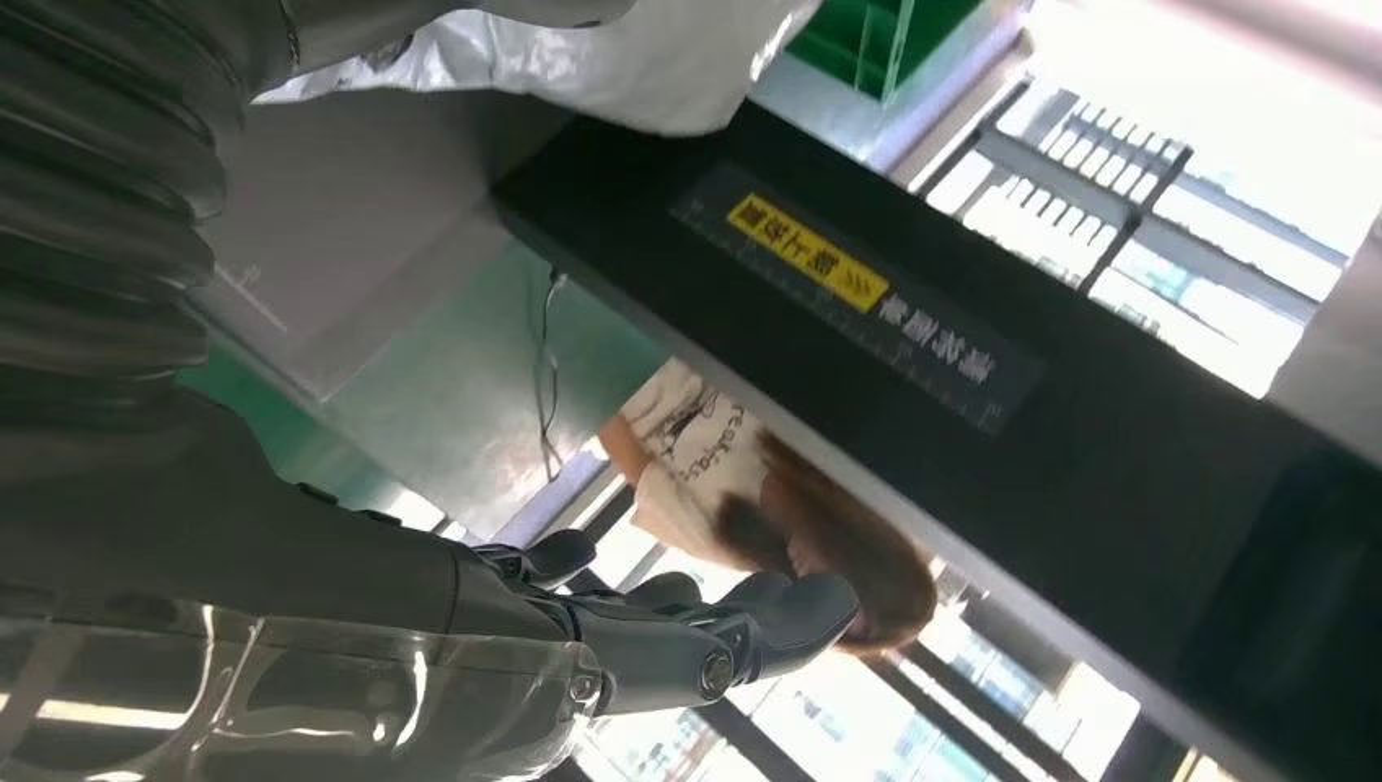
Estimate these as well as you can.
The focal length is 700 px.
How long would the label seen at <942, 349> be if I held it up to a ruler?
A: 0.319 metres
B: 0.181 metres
B
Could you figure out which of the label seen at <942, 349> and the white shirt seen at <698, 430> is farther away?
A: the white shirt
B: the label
A
